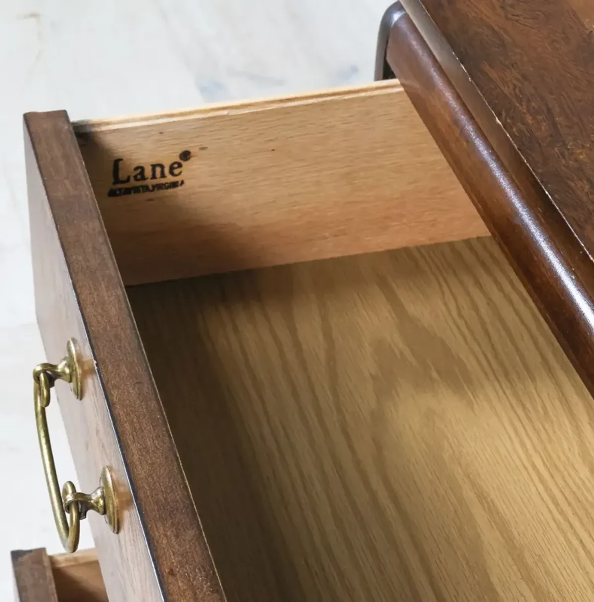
The brass hardware is how far from the camera? In inches, please. A rough figure will do. Answer in JSON.
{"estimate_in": 25}
Point <257, 375> — depth? In inches, please. A rough figure will do. Answer in JSON.
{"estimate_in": 33}
If I'm looking through this camera, how far away is point <132, 360>? In inches, please. A rough figure will do. Answer in JSON.
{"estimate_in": 25}
Between point <183, 392> and point <74, 361>, which is at greater depth? Answer in JSON.
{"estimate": "point <183, 392>"}
What is the direct line distance between point <257, 375> and point <74, 361>? In inches, please. A rough figure will do. Answer in JSON.
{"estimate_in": 7}
